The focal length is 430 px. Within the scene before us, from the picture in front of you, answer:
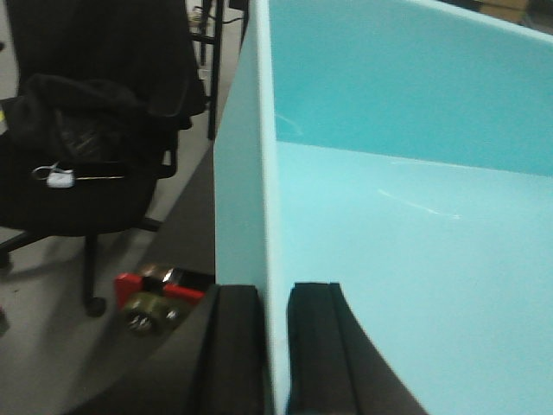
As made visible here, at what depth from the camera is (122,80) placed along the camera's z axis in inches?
47.95

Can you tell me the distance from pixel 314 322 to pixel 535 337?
21.7 centimetres

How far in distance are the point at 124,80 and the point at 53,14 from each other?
0.778 feet

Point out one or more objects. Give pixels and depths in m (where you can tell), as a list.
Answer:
- blue bin (389,251): 0.251 m
- black jacket (77,148)

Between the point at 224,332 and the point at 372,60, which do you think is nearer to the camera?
the point at 224,332

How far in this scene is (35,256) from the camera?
61.27 inches

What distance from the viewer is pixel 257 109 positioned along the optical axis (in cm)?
15.4

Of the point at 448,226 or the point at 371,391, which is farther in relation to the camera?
the point at 448,226

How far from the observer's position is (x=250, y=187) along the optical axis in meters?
0.15

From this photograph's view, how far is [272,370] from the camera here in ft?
0.29

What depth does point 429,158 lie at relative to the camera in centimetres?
28.5

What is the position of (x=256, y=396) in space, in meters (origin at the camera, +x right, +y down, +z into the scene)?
(-0.002, 0.039, 0.080)

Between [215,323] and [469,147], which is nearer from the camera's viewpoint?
[215,323]

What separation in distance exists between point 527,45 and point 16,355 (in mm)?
1482

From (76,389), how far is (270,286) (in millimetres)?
1362

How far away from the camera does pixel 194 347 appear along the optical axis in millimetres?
86

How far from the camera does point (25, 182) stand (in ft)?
3.99

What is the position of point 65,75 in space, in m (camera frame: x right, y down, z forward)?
(-0.558, -0.313, 1.202)
